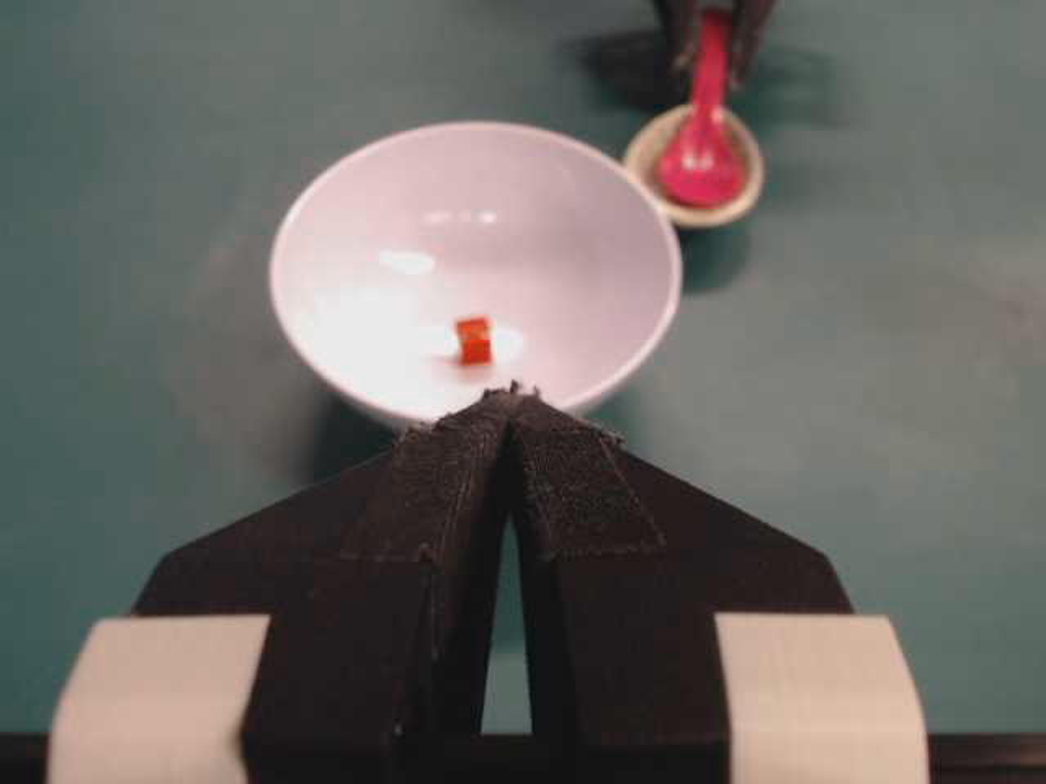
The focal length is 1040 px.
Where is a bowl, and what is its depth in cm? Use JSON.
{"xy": [492, 229], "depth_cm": 39.1}
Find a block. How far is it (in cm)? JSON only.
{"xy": [476, 338], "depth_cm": 35.8}
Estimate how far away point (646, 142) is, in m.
0.421
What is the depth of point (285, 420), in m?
0.362
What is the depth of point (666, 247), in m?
0.336
